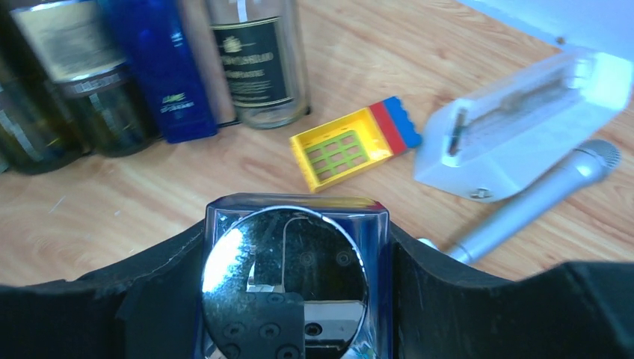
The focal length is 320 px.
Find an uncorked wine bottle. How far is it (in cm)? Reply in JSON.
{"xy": [254, 24], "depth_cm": 28.2}
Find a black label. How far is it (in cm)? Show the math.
Position in the image: (252, 54)
Edge pixels: (245, 22), (258, 107)
Span in the image = sqrt((258 - 245)**2 + (107 - 22)**2) = 86 px
Actual span ~ 7.7 cm
Distance from the camera = focal length * actual span / span in the image = 320 * 7.7 / 86 = 28.7 cm
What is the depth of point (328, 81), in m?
0.41
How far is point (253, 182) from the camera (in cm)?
38.1
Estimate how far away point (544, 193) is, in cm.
35.4
